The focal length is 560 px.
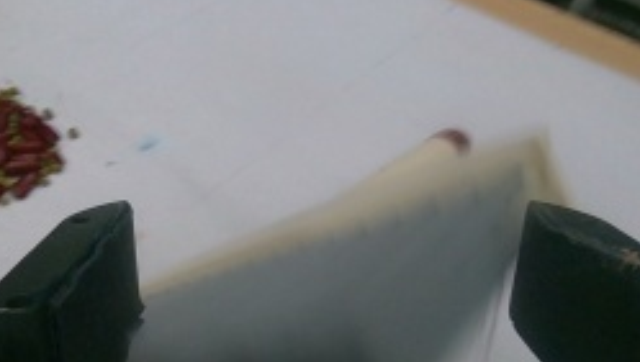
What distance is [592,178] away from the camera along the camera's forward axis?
0.317 m

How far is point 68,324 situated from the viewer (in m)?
0.068

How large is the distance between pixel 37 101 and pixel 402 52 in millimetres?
226

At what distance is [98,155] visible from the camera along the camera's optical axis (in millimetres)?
273

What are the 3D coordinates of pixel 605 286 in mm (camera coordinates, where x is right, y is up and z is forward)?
(39, -15, 79)

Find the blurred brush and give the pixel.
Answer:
(343,286)

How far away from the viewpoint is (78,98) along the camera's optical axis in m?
0.301

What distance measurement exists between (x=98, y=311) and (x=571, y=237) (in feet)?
0.232

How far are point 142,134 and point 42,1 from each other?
15.1 centimetres

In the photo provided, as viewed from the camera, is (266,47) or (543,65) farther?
(543,65)

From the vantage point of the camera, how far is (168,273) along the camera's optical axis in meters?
0.230

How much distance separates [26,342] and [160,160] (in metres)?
0.221

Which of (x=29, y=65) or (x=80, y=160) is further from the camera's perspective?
(x=29, y=65)

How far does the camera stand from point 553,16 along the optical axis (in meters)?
0.476

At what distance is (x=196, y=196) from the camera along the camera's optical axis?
264 mm

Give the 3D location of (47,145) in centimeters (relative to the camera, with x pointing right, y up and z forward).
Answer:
(-13.6, 1.8, 27.0)

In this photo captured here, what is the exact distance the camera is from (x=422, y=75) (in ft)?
1.197

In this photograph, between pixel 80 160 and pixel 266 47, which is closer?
pixel 80 160
